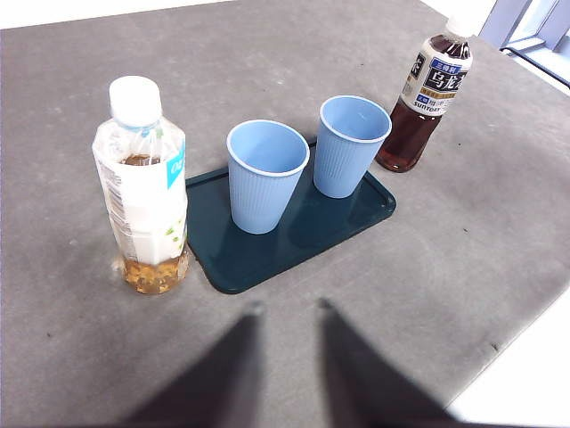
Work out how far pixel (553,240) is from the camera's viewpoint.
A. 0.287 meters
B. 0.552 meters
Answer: B
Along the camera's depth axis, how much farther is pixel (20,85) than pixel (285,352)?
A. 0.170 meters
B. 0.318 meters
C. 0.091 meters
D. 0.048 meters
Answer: A
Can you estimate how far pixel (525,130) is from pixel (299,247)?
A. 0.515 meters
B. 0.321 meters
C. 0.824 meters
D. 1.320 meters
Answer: A
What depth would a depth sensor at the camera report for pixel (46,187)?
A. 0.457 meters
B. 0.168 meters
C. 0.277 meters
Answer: A
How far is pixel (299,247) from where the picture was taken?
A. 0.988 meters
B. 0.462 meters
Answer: B
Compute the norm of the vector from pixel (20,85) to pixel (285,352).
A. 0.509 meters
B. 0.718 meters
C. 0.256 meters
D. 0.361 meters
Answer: A
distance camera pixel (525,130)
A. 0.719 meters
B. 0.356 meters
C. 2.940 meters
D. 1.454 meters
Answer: A
